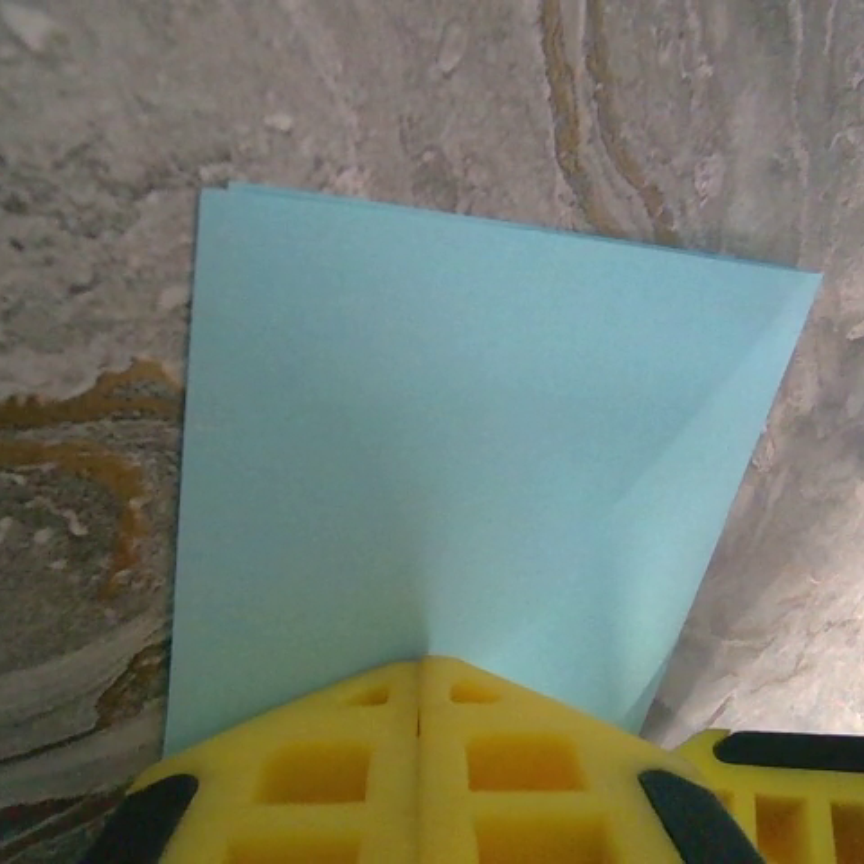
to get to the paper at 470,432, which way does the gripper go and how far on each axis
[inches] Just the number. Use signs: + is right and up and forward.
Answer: 0.3, 1.5, 0.1
